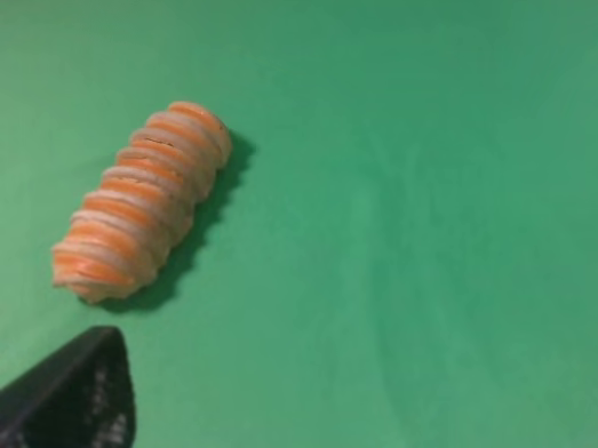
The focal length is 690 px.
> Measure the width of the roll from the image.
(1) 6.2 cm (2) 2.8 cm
(1)
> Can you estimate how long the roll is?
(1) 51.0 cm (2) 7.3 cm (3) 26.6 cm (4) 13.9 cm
(4)
